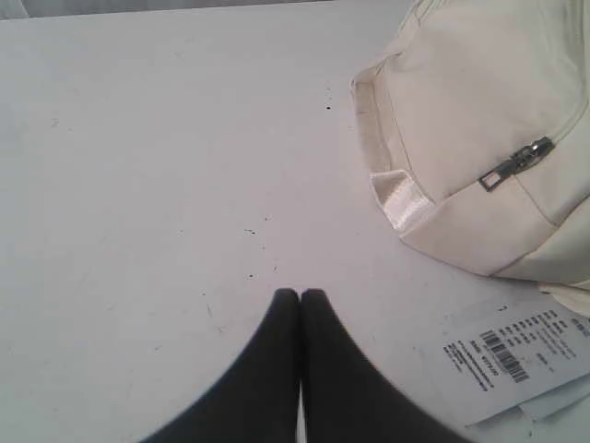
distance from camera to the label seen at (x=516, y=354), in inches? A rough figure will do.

Somewhere near 7 in.

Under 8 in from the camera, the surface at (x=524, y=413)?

Yes

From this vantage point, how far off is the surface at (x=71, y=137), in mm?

Depth: 304 mm.

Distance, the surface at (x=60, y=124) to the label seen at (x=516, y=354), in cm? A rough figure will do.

It's about 31 cm.

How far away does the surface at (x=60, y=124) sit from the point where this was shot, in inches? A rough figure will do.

About 13 in.

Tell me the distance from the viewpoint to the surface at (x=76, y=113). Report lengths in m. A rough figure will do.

Depth: 0.33 m.

